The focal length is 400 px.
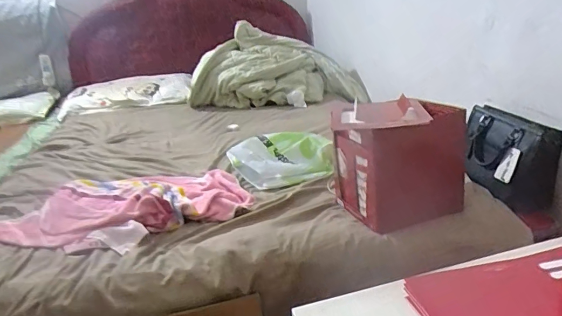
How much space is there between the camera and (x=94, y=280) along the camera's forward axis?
76.2 centimetres

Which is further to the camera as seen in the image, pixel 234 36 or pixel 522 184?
pixel 234 36

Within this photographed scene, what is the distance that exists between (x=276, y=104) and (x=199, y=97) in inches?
15.41

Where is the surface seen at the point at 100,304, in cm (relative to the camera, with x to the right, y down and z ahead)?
(-33.5, 27.3, 75.1)

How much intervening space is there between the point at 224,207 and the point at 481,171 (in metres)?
0.69

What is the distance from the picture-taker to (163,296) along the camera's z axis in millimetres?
745

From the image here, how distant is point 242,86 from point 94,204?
1075 millimetres

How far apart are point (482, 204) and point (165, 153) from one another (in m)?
1.08

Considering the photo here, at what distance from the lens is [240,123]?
180.8 centimetres

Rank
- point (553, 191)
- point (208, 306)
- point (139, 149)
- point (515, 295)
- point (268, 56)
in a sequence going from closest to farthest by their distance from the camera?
point (515, 295)
point (208, 306)
point (553, 191)
point (139, 149)
point (268, 56)

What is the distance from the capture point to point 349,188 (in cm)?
97.4

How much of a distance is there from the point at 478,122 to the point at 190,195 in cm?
80.9

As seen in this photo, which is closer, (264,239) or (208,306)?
(208,306)

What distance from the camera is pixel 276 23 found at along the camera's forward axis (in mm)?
2433

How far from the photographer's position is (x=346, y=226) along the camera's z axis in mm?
879

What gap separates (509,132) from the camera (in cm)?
98.7

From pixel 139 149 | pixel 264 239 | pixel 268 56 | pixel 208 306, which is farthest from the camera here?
pixel 268 56

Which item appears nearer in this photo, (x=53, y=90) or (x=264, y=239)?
(x=264, y=239)

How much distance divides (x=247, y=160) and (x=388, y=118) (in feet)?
1.59

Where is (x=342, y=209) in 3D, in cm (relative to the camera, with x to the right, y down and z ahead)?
(15.0, 12.5, 98.3)

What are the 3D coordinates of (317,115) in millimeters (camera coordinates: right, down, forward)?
(148, -175, 1648)

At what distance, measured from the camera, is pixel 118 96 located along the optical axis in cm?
207.1

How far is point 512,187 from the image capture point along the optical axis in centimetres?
97.7
